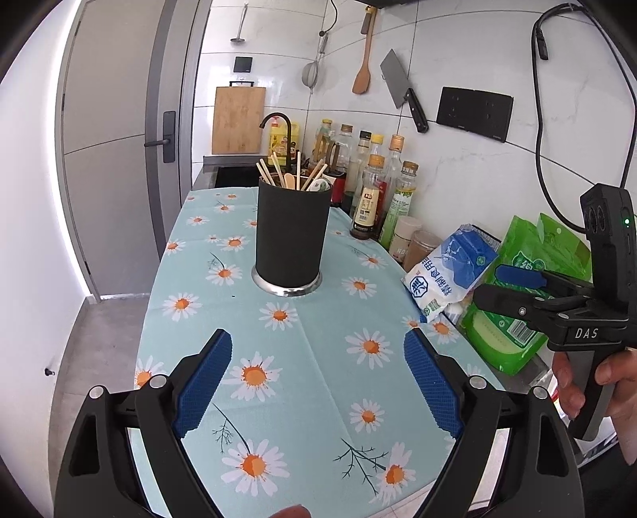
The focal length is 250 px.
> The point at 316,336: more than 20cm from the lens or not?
yes
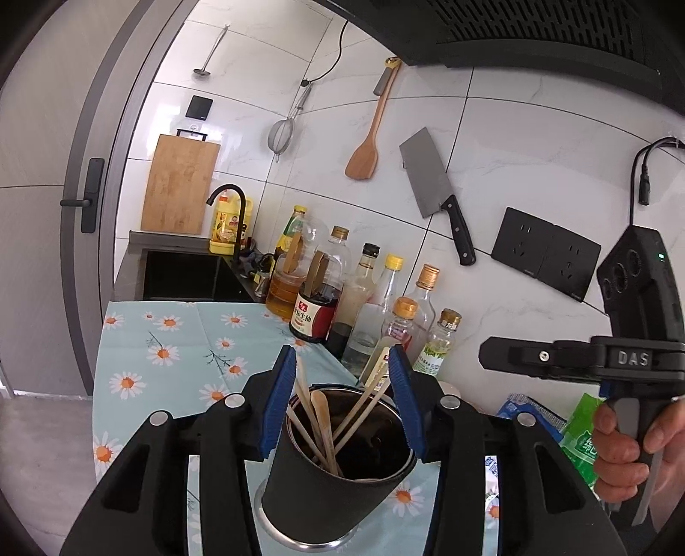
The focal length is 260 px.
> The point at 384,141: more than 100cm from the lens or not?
no
